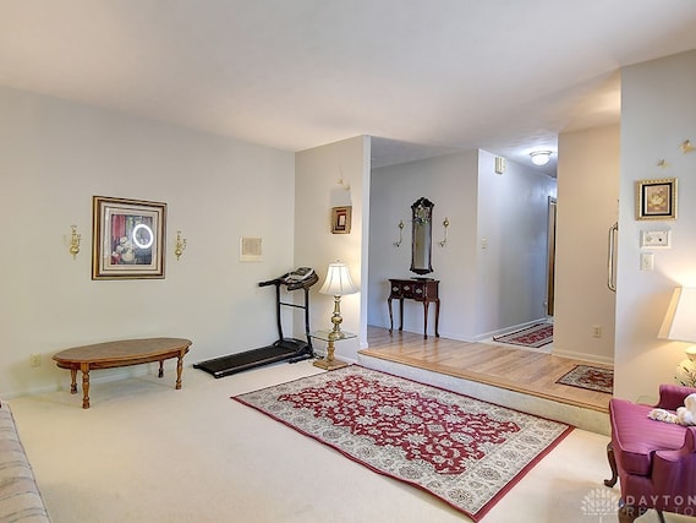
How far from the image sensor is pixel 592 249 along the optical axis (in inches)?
182

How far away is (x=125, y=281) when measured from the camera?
4135 millimetres

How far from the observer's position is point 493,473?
248 centimetres

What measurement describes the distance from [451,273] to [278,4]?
13.7 feet

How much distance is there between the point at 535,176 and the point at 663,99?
3.79 m

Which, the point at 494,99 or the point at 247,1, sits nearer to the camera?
the point at 247,1

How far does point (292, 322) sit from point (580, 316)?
3.46 m

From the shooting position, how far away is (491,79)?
3176mm

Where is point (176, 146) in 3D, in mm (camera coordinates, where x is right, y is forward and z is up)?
(-1856, 4434, 1244)

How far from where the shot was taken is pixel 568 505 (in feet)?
7.29

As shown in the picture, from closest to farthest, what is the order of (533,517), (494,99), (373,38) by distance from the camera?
(533,517) < (373,38) < (494,99)

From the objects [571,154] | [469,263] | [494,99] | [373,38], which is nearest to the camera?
[373,38]

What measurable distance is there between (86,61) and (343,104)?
2004 mm

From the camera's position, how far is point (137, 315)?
4227 millimetres

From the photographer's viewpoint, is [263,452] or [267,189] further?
[267,189]

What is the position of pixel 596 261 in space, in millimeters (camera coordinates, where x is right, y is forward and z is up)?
(2686, 4600, -1)

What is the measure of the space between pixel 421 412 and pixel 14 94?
14.2 feet

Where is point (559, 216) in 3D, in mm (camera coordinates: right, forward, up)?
(2417, 4845, 518)

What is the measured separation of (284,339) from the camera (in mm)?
5345

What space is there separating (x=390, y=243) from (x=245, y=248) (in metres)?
2.30

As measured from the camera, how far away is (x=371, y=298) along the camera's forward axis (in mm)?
6732

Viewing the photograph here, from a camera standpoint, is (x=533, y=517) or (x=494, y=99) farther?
(x=494, y=99)

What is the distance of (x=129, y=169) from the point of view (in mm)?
4109
